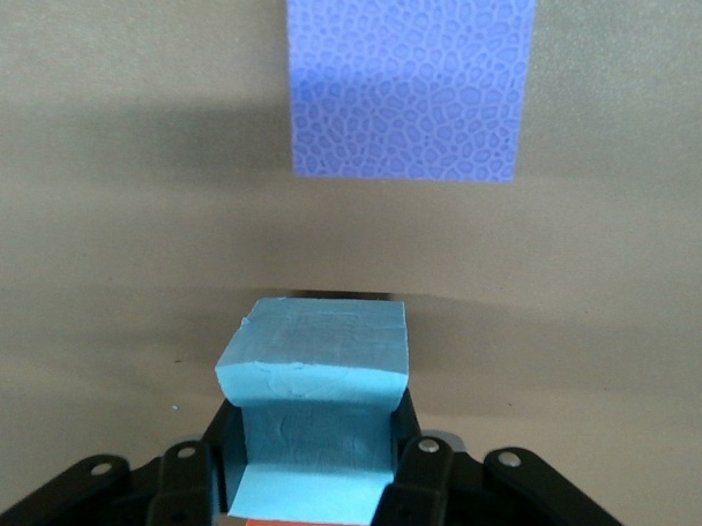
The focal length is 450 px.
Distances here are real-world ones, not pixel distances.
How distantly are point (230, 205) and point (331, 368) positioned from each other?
88mm

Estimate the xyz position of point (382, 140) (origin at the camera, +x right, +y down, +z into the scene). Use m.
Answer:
(0.010, -0.038, 0.138)

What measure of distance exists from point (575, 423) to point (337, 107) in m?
0.185

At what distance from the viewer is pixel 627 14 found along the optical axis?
15.6cm

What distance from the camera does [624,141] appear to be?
169 millimetres

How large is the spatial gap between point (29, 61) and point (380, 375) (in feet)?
0.626

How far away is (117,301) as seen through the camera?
21.8 cm

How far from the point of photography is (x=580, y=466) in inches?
8.70

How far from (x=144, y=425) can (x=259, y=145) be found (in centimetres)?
16.8

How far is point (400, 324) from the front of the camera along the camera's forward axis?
0.582ft

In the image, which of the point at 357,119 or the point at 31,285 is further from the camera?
the point at 31,285

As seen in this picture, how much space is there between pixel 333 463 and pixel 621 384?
0.139 m

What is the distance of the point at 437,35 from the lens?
0.127 metres

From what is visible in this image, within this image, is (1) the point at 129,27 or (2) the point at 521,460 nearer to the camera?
(2) the point at 521,460

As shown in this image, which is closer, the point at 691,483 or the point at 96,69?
the point at 96,69

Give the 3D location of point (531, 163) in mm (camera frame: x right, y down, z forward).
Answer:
(71, -39, 176)

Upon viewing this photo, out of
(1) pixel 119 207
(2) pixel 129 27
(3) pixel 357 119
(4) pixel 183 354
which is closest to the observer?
(3) pixel 357 119

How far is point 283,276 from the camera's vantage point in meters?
0.204

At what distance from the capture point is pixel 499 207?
183 millimetres

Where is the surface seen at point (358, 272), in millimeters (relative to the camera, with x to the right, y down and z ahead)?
(3, 4, 199)

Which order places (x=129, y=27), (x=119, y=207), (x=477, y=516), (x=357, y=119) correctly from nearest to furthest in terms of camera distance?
(x=477, y=516), (x=357, y=119), (x=129, y=27), (x=119, y=207)

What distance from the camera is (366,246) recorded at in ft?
0.639

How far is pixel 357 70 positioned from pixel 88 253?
0.520ft
